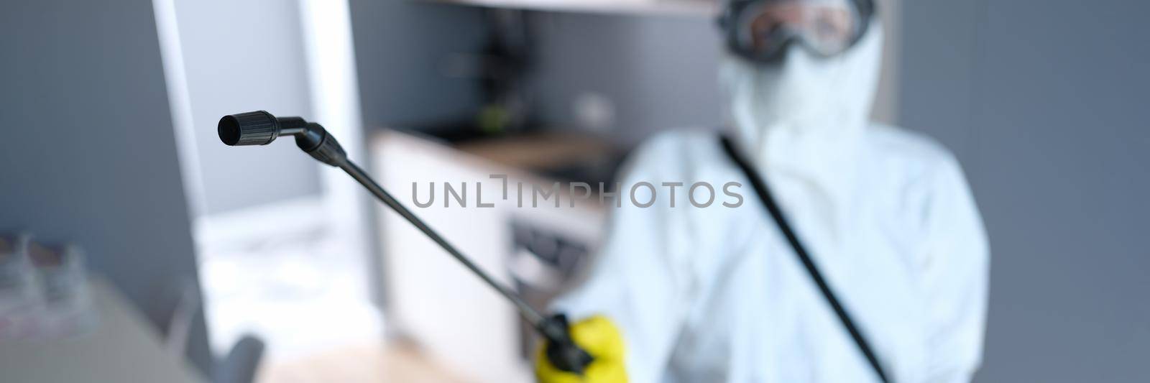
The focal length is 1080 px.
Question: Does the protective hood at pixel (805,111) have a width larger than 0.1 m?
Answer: Yes.

